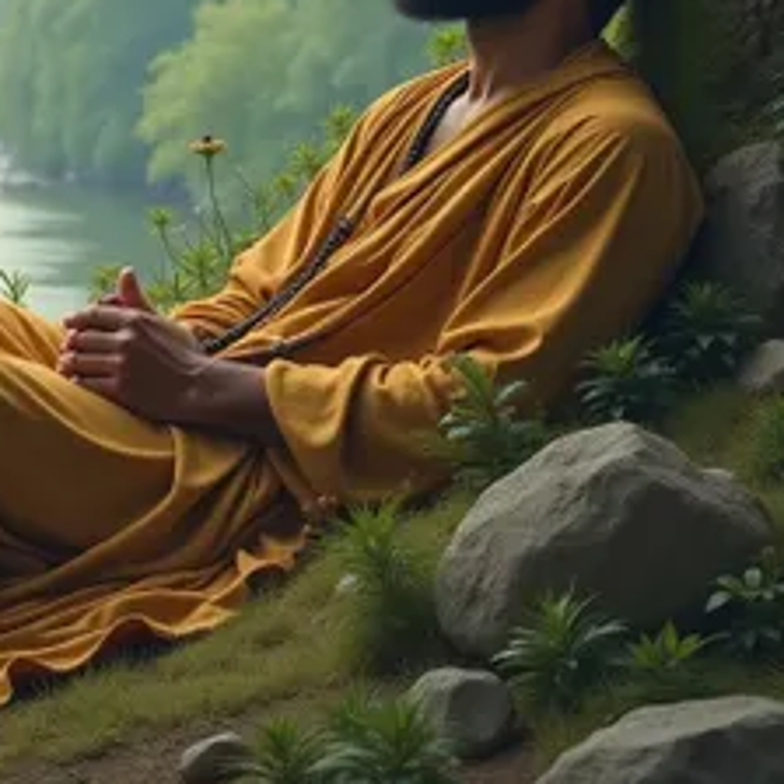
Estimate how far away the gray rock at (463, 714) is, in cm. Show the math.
Endpoints: (433, 669), (500, 750)
Physical span ~ 19.6 cm
Span in the image = sqrt((500 - 433)**2 + (750 - 669)**2) = 105 px
Focal length ~ 2750 px
Distance = focal length * physical span / span in the image = 2750 * 19.6 / 105 = 513.3 cm
